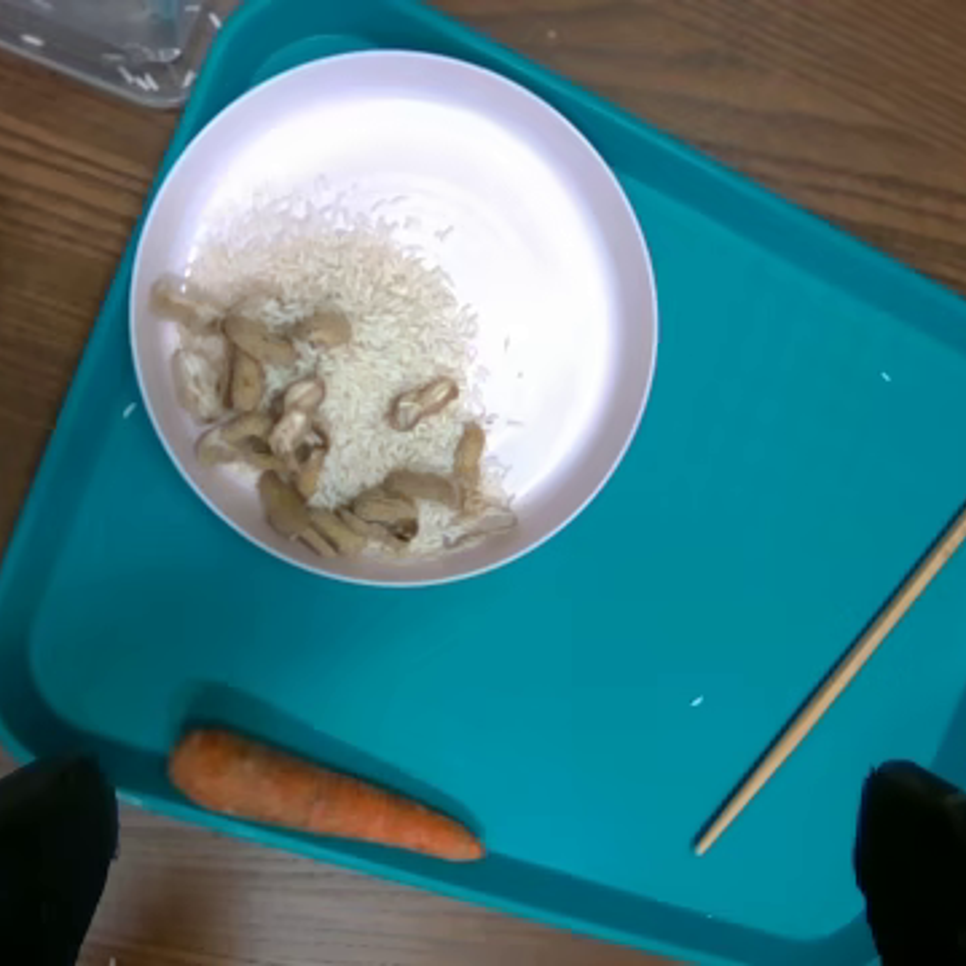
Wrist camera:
(1) Distance and direction, both horizontal and vertical, from the gripper's aim to the large white bowl at (406, 122), in millimetres?
Solution: Left by 29 millimeters, up by 52 millimeters
(2) In the photo, does the carrot at (237, 776) appear to the left of the hand?
Solution: Yes
(3) Forward gap along the gripper's pointing direction between gripper tips and the carrot at (237, 776), in millimetres?
Solution: 161 millimeters
